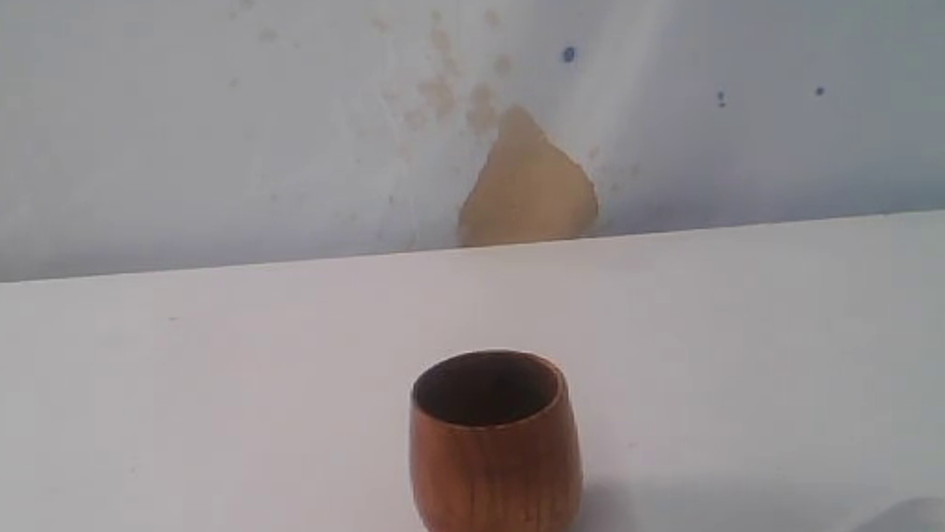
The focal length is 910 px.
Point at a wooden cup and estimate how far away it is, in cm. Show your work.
Location: (495, 438)
Edges: (410, 459), (580, 459)
Span in the image = 580 - 410 = 170 px
Physical span ≈ 7.2 cm
Depth = focal length · physical span / span in the image = 910 · 7.2 / 170 = 38.5 cm
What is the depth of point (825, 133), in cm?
66.5
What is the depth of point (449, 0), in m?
0.640
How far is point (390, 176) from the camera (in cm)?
71.4
